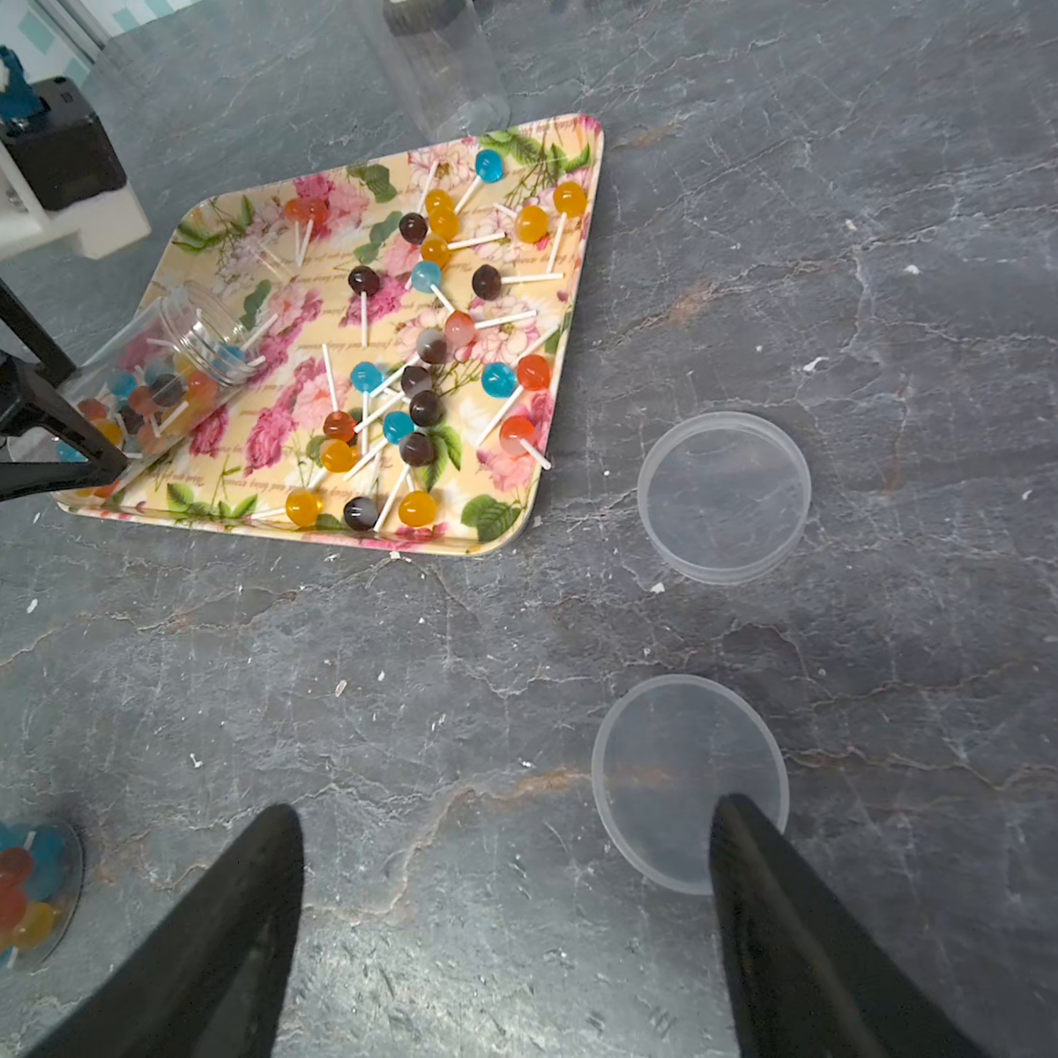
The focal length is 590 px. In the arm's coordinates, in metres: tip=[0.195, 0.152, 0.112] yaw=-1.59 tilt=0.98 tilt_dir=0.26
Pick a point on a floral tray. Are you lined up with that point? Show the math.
Floral tray: at (227, 475)
Spot straight below the gripper: (629, 842)
Gap right in the picture ≈ -0.193 m
Gap up in the picture ≈ 0.155 m
Picture right, in the arm's axes = (cos(yaw), sin(yaw)) = (cos(-1.59), sin(-1.59)) = (-0.019, -1.000)
Picture up, in the arm's axes = (-sin(yaw), cos(yaw)) = (1.000, -0.019)
Move = gap right · picture right + gap up · picture up = -0.193 · (-0.019, -1.000) + 0.155 · (1.000, -0.019) = (0.159, 0.190) m
Goal = tip + move = (0.195, 0.152) + (0.159, 0.190) = (0.354, 0.342) m
Length of the move = √(0.159² + 0.190²) = 0.248 m
Lined up (within 0.02 m)? 0.248 ≥ 0.02, so no
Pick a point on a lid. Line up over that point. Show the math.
Lid: at (721, 487)
Spot straight below the gripper: (629, 842)
Gap right in the picture ≈ 0.042 m
Gap up in the picture ≈ 0.102 m
Picture right, in the arm's axes = (cos(yaw), sin(yaw)) = (cos(-1.59), sin(-1.59)) = (-0.019, -1.000)
Picture up, in the arm's axes = (-sin(yaw), cos(yaw)) = (1.000, -0.019)
Move = gap right · picture right + gap up · picture up = 0.042 · (-0.019, -1.000) + 0.102 · (1.000, -0.019) = (0.101, -0.044) m
Goal = tip + move = (0.195, 0.152) + (0.101, -0.044) = (0.296, 0.108) m
Length of the move = √(0.101² + (-0.044)²) = 0.110 m
Lined up already (within 0.02 m)? 0.110 ≥ 0.02, so no
